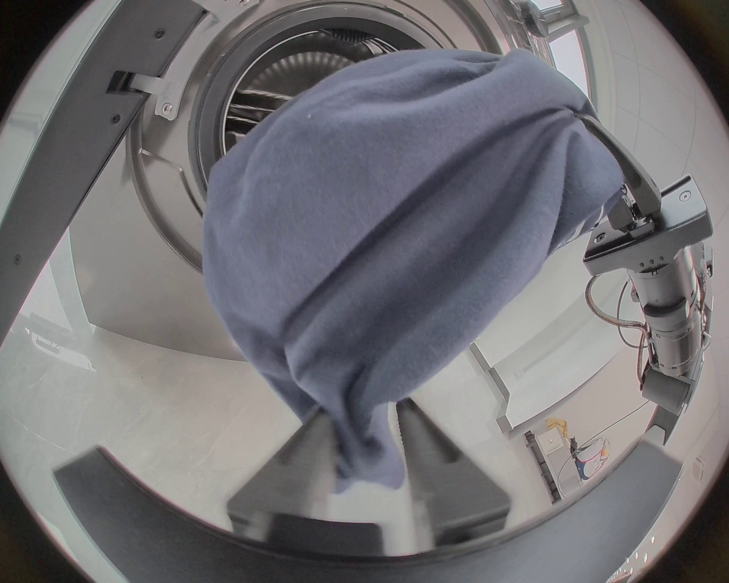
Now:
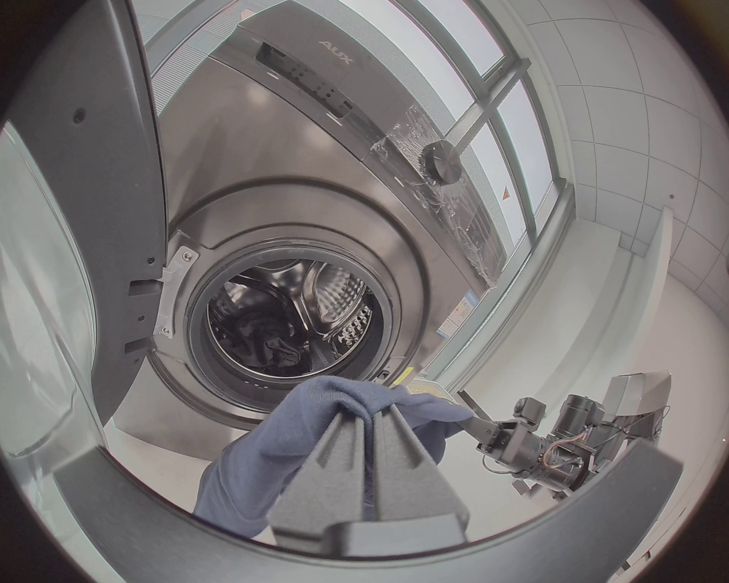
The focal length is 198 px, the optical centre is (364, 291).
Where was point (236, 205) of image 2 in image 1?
out of view
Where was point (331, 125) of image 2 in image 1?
out of view
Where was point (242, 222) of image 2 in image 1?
out of view
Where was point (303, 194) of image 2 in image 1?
out of view
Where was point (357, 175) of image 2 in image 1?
out of view
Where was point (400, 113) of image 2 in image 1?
out of view
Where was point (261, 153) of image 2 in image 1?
out of view
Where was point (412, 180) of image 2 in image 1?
out of view
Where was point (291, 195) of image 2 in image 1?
out of view
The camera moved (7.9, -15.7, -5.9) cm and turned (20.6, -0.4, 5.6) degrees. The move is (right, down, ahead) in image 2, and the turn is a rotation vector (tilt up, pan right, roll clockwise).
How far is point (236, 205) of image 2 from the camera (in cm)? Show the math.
In image 1: out of view, so can't triangulate
Depth by eye ~ 17.4 cm
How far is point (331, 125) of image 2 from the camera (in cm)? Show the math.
In image 1: out of view, so can't triangulate
Depth by eye ~ 16.4 cm
